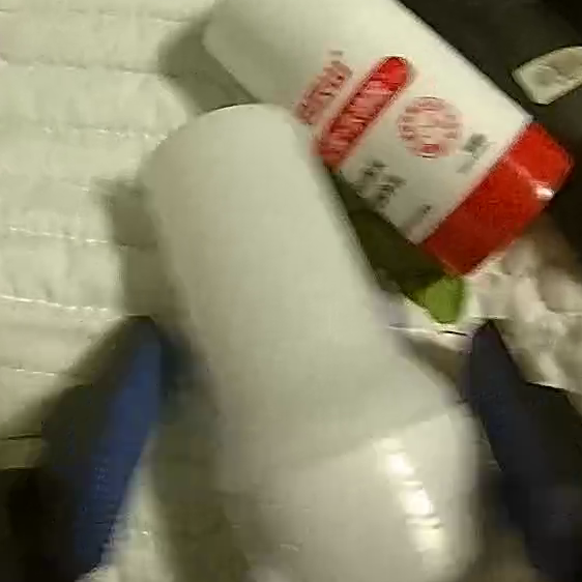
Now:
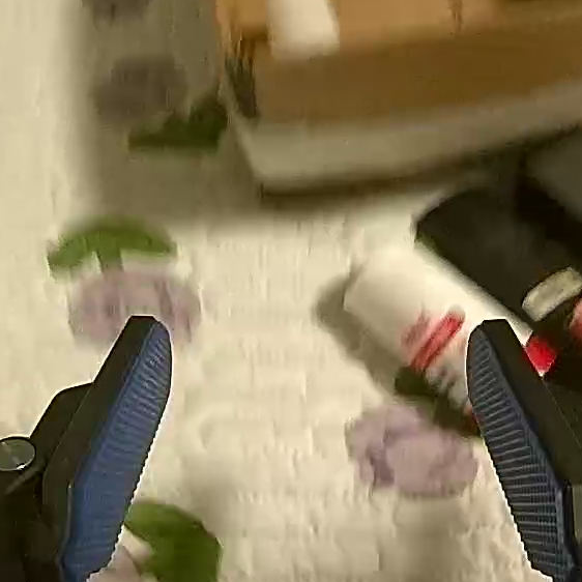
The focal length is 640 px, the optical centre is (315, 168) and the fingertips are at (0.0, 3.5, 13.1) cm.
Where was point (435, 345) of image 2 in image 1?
[357, 117]
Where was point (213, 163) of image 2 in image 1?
out of view
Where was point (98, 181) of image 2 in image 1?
out of view
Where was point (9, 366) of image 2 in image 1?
out of view
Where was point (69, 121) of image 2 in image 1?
out of view
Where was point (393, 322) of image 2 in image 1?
[284, 71]
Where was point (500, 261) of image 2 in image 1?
[479, 11]
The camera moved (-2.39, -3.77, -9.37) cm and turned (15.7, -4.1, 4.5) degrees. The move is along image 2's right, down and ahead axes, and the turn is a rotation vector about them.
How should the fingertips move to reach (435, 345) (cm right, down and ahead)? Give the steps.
Same point in image 1: (357, 117)
Lens distortion: too large to triangulate
Estimated depth ≈ 21.0 cm
Right of the camera ≈ 4.1 cm
Down from the camera ≈ 6.0 cm
From the fingertips = (right, down, depth) - fingertips = (4.1, 6.0, 21.0) - (0.0, 3.5, 13.1) = (4.1, 2.5, 7.9) cm
Between the fingers? no
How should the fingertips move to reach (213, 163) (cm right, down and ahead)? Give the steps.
Same point in image 1: out of view, so can't triangulate
Estimated depth ≈ 28.6 cm
Right of the camera = (x - centre x) × depth / focal length = (213 - 315) × 28.6 / 640 = -4.6 cm
Down from the camera = (y - centre y) × depth / focal length = (163 - 168) × 28.6 / 640 = -0.2 cm
From the fingertips = (right, down, depth) - fingertips = (-4.6, -0.2, 28.6) - (0.0, 3.5, 13.1) = (-4.6, -3.7, 15.5) cm
Between the fingers? no
